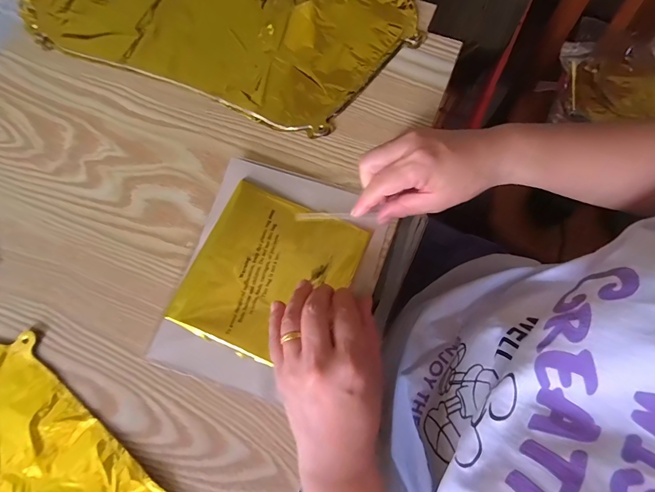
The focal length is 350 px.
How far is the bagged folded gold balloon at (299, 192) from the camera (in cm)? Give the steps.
Endpoints: (322, 183), (233, 387)
Actual size ≈ 19.7 cm
Apparent size = √((322 - 233)² + (387 - 183)²) = 223 px
Distance = focal length × actual size / apparent size = 350 × 19.7 / 223 = 30.9 cm
